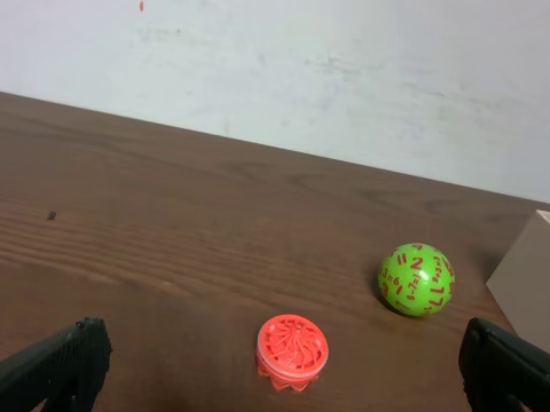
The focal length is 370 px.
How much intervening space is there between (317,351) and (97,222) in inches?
9.74

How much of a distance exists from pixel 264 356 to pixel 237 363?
0.088 feet

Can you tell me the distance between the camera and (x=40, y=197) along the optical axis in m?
0.384

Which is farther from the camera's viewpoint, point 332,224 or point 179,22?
point 179,22

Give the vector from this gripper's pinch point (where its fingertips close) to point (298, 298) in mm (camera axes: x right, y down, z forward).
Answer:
(21, 50, 243)

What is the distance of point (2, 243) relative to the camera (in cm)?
32.1

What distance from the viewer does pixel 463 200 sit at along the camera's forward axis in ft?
1.937

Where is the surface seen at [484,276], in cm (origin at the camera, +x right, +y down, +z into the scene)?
(24.3, 8.2, 42.8)

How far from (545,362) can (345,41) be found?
1.683 feet

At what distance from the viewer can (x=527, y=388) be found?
2.79 inches

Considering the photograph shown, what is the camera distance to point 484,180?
626 mm

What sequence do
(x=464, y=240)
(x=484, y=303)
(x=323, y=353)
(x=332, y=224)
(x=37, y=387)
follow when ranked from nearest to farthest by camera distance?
(x=37, y=387) → (x=323, y=353) → (x=484, y=303) → (x=332, y=224) → (x=464, y=240)

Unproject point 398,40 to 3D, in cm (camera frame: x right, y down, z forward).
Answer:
(16.9, -22.8, 50.8)

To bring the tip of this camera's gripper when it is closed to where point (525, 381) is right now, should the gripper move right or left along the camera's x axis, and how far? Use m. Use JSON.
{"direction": "right", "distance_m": 0.049}

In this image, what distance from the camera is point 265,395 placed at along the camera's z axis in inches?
10.03

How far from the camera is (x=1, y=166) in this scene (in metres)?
0.413

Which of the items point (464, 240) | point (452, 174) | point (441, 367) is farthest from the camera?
point (452, 174)

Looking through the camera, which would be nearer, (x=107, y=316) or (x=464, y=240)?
(x=107, y=316)

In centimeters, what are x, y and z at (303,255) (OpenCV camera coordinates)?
(2.9, 5.2, 39.1)

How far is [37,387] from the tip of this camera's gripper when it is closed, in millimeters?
52

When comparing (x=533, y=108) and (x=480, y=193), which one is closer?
(x=533, y=108)

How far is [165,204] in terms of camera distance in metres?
0.419

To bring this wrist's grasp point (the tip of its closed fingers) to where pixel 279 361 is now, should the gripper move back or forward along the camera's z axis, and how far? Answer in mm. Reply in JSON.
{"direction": "forward", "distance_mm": 159}

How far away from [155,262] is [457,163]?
50.6 centimetres

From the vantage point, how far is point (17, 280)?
0.292 meters

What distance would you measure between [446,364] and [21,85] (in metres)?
0.657

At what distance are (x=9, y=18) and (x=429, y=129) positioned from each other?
621 millimetres
